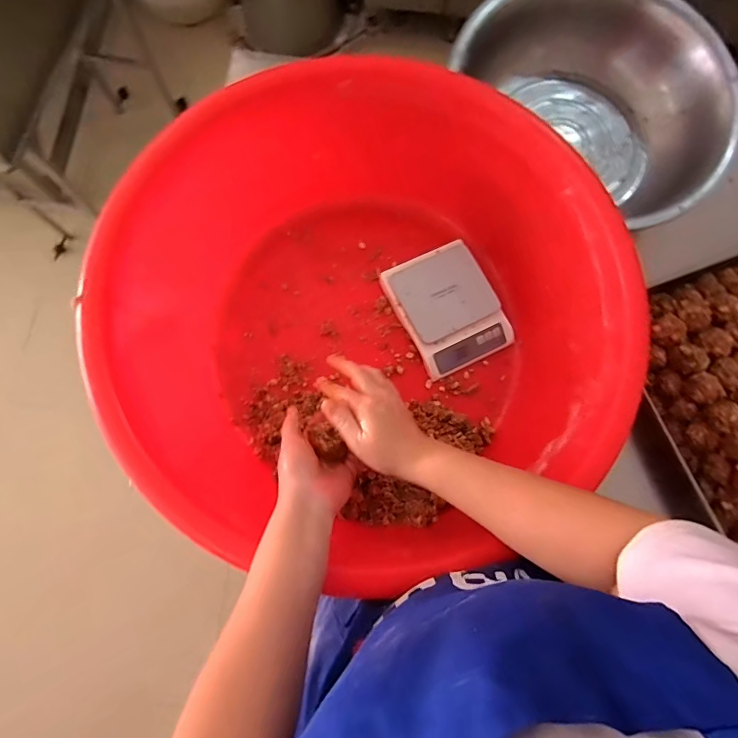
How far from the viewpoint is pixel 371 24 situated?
191.0cm

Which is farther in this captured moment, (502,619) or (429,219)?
(429,219)

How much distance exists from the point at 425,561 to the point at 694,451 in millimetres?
455

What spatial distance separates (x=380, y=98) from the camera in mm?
615

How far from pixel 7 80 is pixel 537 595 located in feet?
5.165

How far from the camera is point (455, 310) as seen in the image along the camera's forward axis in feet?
2.163

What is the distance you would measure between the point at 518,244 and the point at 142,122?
1899 mm

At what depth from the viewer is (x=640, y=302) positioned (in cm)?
50.6

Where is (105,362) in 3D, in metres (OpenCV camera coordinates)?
(-0.286, -0.007, 0.472)

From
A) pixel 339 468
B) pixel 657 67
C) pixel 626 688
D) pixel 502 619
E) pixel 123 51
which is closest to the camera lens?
pixel 626 688

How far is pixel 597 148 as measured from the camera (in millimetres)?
777

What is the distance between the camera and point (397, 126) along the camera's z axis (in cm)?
63.9

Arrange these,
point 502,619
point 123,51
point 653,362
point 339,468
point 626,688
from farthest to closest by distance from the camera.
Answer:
point 123,51 → point 653,362 → point 339,468 → point 502,619 → point 626,688

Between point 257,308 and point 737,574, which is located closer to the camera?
point 737,574

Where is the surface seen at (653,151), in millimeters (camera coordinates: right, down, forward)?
(491, -375, 751)

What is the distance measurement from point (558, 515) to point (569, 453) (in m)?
0.118

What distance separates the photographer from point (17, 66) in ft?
3.712

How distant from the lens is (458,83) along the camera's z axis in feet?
1.903

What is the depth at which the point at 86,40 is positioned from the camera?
165.3 centimetres

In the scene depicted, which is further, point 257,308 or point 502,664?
point 257,308

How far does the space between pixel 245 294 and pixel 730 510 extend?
0.765 meters

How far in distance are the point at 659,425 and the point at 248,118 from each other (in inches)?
28.39

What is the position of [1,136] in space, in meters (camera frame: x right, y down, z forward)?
(-0.908, -0.575, 1.075)
